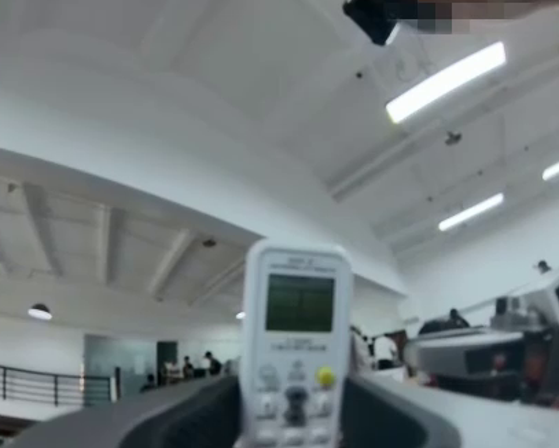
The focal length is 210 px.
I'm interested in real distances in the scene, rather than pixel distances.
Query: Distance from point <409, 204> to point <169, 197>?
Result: ~4.04 metres
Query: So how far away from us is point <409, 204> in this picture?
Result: ~3.69 metres
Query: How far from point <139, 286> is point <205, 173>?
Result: ~5.72 metres
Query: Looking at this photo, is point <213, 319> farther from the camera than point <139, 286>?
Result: Yes
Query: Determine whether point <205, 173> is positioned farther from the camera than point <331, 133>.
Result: No
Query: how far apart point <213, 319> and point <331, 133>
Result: ~6.95 metres
